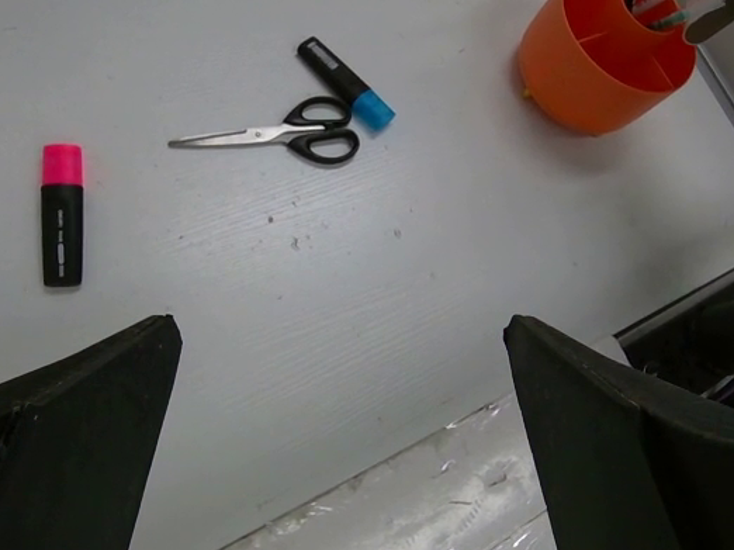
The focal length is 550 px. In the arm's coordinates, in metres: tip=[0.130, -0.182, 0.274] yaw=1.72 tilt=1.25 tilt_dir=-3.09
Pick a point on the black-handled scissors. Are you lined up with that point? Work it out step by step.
Black-handled scissors: pixel (298, 132)
Where the gripper would land if it went straight down: (254, 412)
Error right in the image ≈ 0.022 m
Error up in the image ≈ 0.231 m
Image right, in the arm's axes = (cos(yaw), sin(yaw)) = (cos(1.72), sin(1.72)) = (-0.149, 0.989)
Image up, in the arm's axes = (-sin(yaw), cos(yaw)) = (-0.989, -0.149)
Move = error right · image right + error up · image up = 0.022 · (-0.149, 0.989) + 0.231 · (-0.989, -0.149) = (-0.232, -0.013) m
Goal = tip + move = (0.130, -0.182) + (-0.232, -0.013) = (-0.102, -0.195) m
Length of the move = √((-0.232)² + (-0.013)²) = 0.232 m
Lined up (within 0.02 m)? 0.232 ≥ 0.02, so no
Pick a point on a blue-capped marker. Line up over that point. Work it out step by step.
Blue-capped marker: pixel (333, 72)
Where the gripper would land if it went straight down: (254, 412)
Error right in the image ≈ 0.049 m
Error up in the image ≈ 0.292 m
Image right, in the arm's axes = (cos(yaw), sin(yaw)) = (cos(1.72), sin(1.72)) = (-0.149, 0.989)
Image up, in the arm's axes = (-sin(yaw), cos(yaw)) = (-0.989, -0.149)
Move = error right · image right + error up · image up = 0.049 · (-0.149, 0.989) + 0.292 · (-0.989, -0.149) = (-0.296, 0.005) m
Goal = tip + move = (0.130, -0.182) + (-0.296, 0.005) = (-0.166, -0.177) m
Length of the move = √((-0.296)² + 0.005²) = 0.296 m
Lined up already (within 0.02 m)? 0.296 ≥ 0.02, so no
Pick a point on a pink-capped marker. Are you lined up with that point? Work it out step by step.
Pink-capped marker: pixel (61, 163)
Where the gripper would land if it went straight down: (254, 412)
Error right in the image ≈ -0.151 m
Error up in the image ≈ 0.168 m
Image right, in the arm's axes = (cos(yaw), sin(yaw)) = (cos(1.72), sin(1.72)) = (-0.149, 0.989)
Image up, in the arm's axes = (-sin(yaw), cos(yaw)) = (-0.989, -0.149)
Move = error right · image right + error up · image up = -0.151 · (-0.149, 0.989) + 0.168 · (-0.989, -0.149) = (-0.144, -0.174) m
Goal = tip + move = (0.130, -0.182) + (-0.144, -0.174) = (-0.014, -0.356) m
Length of the move = √((-0.144)² + (-0.174)²) = 0.226 m
Lined up (within 0.02 m)? 0.226 ≥ 0.02, so no
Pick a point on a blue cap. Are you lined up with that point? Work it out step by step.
Blue cap: pixel (370, 110)
Where the gripper would land if it went straight down: (254, 412)
Error right in the image ≈ 0.082 m
Error up in the image ≈ 0.259 m
Image right, in the arm's axes = (cos(yaw), sin(yaw)) = (cos(1.72), sin(1.72)) = (-0.149, 0.989)
Image up, in the arm's axes = (-sin(yaw), cos(yaw)) = (-0.989, -0.149)
Move = error right · image right + error up · image up = 0.082 · (-0.149, 0.989) + 0.259 · (-0.989, -0.149) = (-0.268, 0.043) m
Goal = tip + move = (0.130, -0.182) + (-0.268, 0.043) = (-0.138, -0.139) m
Length of the move = √((-0.268)² + 0.043²) = 0.271 m
Lined up (within 0.02 m)? 0.271 ≥ 0.02, so no
